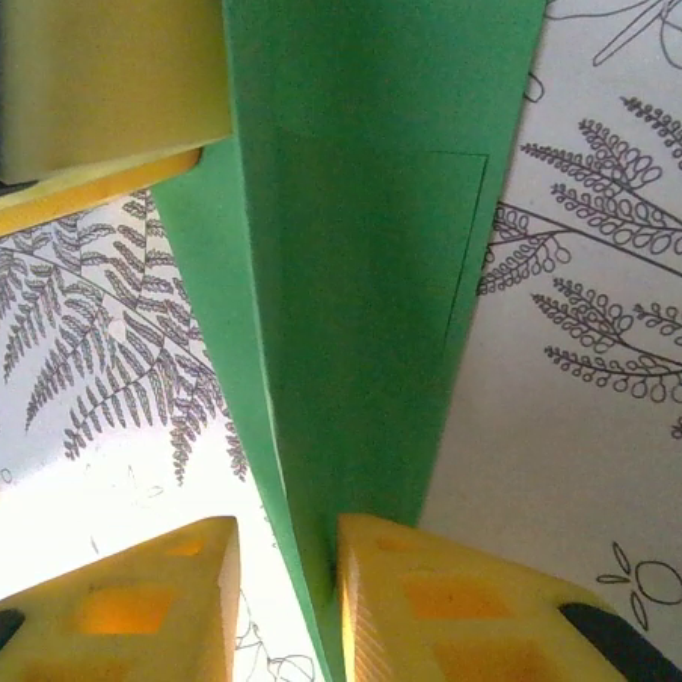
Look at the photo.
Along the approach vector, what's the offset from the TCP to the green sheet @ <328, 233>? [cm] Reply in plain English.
Around 2.4 cm forward.

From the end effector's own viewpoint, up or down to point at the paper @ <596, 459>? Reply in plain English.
Direction: up.

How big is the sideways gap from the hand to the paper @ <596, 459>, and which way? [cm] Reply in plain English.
4.3 cm right, more or less.

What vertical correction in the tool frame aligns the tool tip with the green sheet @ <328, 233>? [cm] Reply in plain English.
Shift 4.4 cm up to line up.

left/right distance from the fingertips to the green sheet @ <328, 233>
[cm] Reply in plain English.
Approximately 0.7 cm right.

